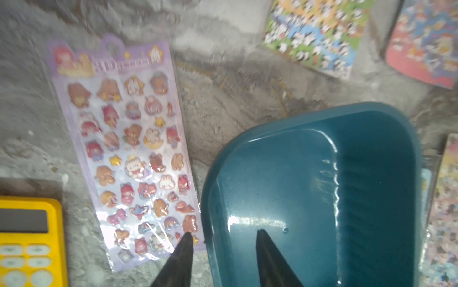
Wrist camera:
[INFO] true width of the sticker sheet seen at (116, 92): 0.095 m
[INFO] the sticker sheet seen at (116, 92) z distance from camera: 0.140 m
